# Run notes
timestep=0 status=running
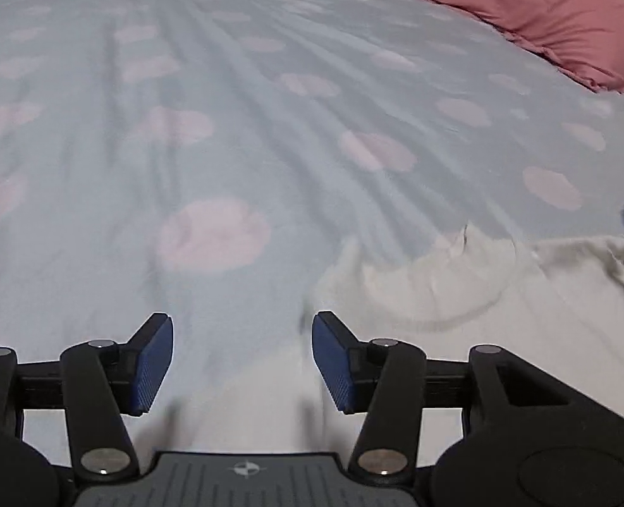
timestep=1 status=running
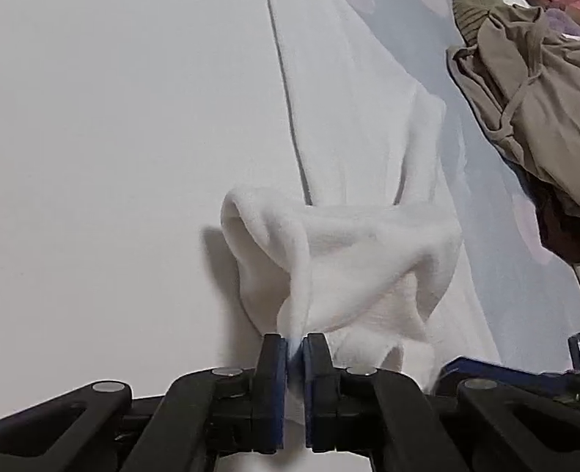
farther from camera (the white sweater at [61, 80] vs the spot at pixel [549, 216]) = The spot at pixel [549, 216]
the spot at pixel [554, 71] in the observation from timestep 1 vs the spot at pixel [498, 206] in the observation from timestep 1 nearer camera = The spot at pixel [498, 206] in the observation from timestep 1
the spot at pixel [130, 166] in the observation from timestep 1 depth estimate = 21.5 cm
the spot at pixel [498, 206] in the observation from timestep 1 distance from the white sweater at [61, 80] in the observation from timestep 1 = 34.5 cm
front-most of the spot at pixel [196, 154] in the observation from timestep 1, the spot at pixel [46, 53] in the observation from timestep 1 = The spot at pixel [46, 53] in the observation from timestep 1
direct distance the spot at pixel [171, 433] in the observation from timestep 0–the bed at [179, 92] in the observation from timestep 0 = 35.2 cm
